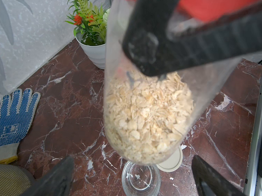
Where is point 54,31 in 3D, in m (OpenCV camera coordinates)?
(-0.304, -0.250, 0.470)

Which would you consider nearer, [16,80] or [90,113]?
[90,113]

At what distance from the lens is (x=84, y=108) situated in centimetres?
37.3

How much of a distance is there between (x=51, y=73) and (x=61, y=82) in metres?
0.07

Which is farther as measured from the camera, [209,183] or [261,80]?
[261,80]

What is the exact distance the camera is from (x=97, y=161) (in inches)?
12.17

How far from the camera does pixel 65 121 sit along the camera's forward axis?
1.176ft

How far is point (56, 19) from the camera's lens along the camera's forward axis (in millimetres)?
458

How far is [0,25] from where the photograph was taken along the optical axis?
1.133 feet

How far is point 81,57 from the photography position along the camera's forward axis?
467mm

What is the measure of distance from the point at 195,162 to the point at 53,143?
36.9cm

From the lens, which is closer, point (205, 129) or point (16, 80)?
point (205, 129)

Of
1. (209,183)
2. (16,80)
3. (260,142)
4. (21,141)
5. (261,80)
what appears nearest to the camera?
(209,183)

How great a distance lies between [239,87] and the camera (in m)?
0.38

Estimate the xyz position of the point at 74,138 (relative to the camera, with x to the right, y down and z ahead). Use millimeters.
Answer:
(-159, 107, 336)

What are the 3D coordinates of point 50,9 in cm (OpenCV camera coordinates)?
(-29.1, -30.4, 42.6)

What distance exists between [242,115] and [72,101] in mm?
526

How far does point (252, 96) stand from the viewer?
364 mm

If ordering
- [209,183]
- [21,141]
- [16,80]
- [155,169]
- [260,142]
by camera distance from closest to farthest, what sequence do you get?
1. [209,183]
2. [155,169]
3. [260,142]
4. [21,141]
5. [16,80]

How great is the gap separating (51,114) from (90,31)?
0.26 m

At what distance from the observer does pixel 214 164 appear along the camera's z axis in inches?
11.48

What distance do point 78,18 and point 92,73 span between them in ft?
0.55

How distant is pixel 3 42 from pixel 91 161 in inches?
16.96
